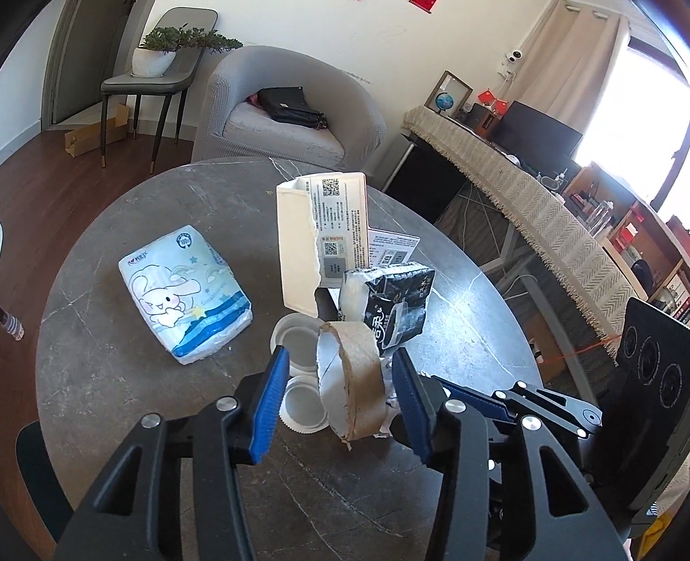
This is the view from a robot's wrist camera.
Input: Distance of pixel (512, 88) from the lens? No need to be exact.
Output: around 1.18 meters
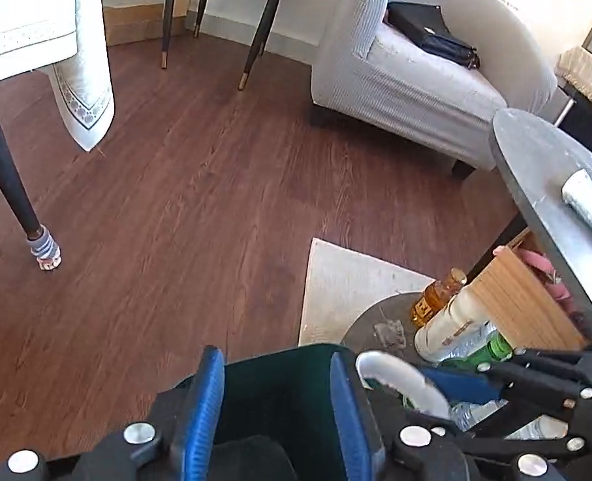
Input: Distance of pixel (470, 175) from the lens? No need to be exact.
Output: around 1.45 meters
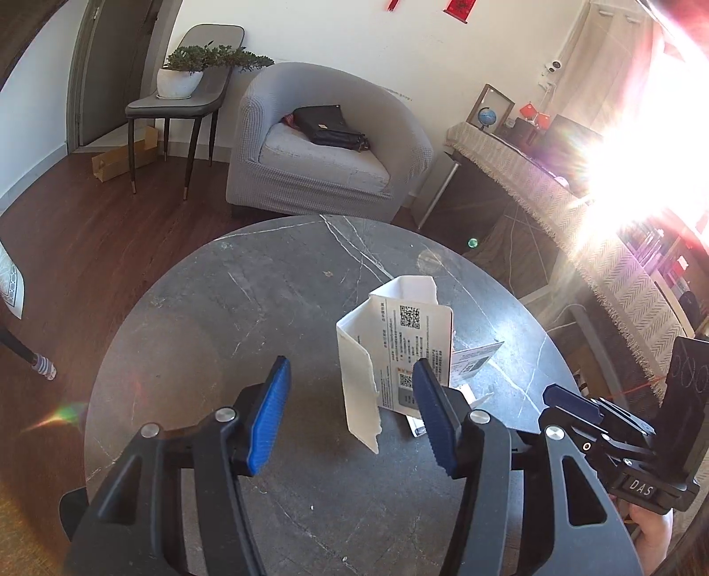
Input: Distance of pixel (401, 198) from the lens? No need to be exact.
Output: around 1.00 meters
